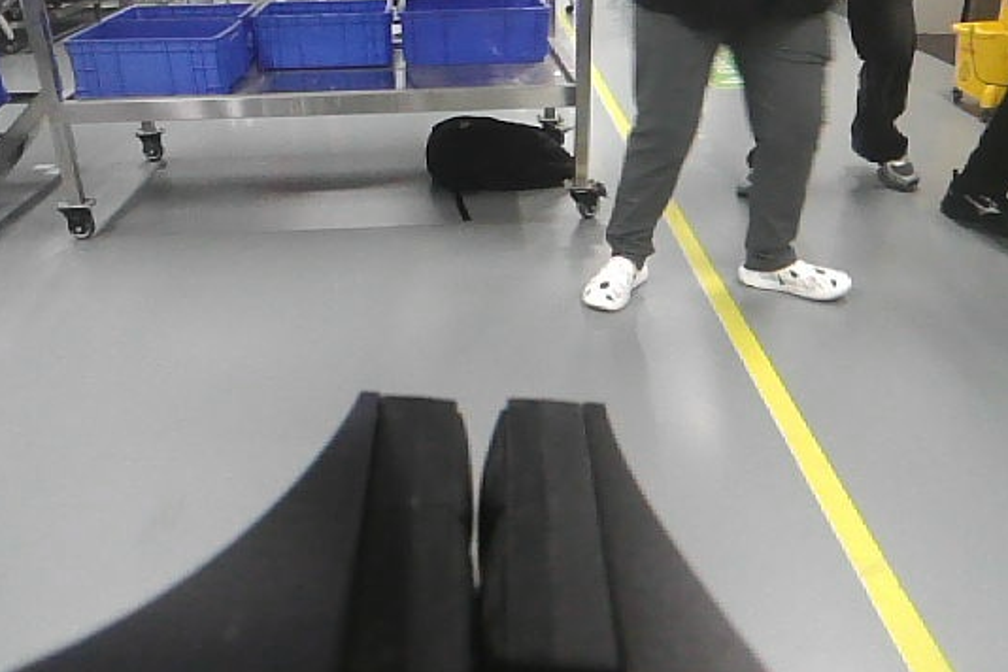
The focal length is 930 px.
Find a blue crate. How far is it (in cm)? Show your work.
Location: (480, 29)
Opposite edges: (402, 31), (547, 27)
Size in pixels = sqrt((547 - 402)^2 + (31 - 27)^2) = 145 px
Real size ≈ 42.5 cm
Depth = focal length * real size / size in pixels = 930 * 42.5 / 145 = 272.6 cm
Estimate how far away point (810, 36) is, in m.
1.903
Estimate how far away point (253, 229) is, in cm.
256.7
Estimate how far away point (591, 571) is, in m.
0.082
